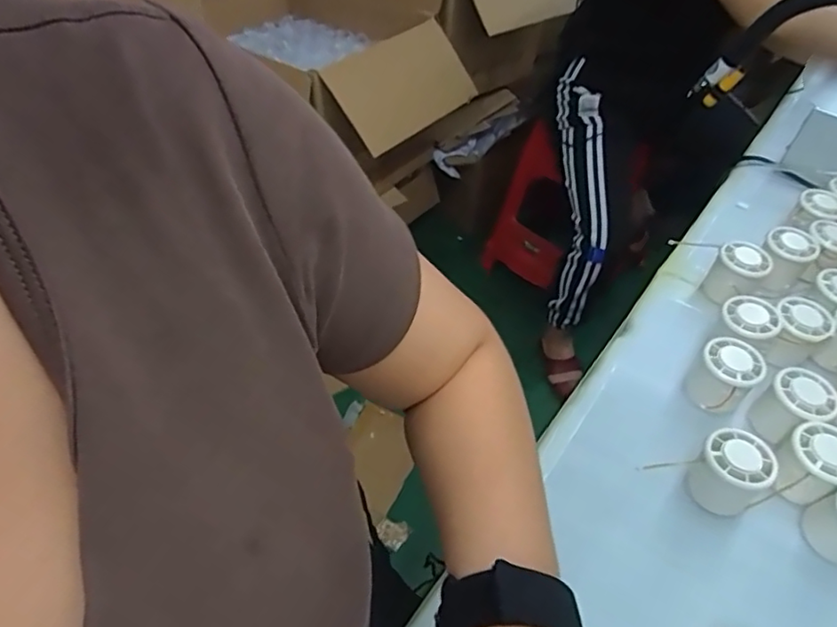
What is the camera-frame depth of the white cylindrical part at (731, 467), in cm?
48.5
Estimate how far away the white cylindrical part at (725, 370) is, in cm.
55.2
